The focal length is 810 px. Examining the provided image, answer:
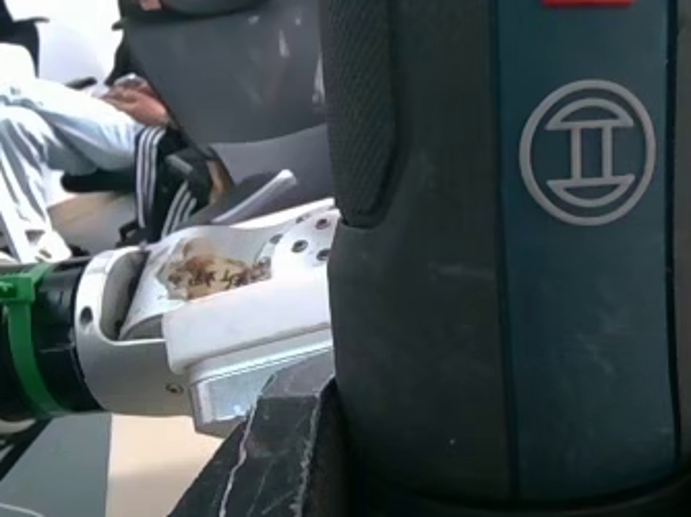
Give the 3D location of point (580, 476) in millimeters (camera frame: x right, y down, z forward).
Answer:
(20, 18, 65)

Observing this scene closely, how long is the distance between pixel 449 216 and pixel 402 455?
22 mm

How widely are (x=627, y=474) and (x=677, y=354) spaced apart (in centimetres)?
1.1

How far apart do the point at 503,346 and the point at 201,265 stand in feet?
0.755

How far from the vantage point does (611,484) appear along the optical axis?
6.6cm

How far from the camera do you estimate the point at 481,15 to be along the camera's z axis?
0.061m

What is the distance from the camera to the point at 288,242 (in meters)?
0.273

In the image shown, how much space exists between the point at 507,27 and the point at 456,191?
13 millimetres

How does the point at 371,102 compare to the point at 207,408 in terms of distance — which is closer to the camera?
the point at 371,102

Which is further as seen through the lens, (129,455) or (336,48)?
(129,455)

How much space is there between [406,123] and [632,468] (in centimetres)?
3.4

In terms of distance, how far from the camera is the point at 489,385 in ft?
0.214

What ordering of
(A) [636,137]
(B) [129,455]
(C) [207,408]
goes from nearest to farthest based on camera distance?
(A) [636,137] → (C) [207,408] → (B) [129,455]

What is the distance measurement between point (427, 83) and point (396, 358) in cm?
2.3

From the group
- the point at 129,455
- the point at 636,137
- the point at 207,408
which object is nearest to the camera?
the point at 636,137

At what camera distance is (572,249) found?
0.203ft

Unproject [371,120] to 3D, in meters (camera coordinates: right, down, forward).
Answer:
(0.002, -0.011, 0.067)

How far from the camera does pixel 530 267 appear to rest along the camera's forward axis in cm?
6.3

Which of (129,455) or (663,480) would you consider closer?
(663,480)

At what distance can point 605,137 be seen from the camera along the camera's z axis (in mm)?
61

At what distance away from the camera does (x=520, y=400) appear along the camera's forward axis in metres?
0.065

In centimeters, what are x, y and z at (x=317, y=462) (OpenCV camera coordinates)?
(-0.2, 1.7, 7.0)

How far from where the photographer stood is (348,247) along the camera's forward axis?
72 millimetres
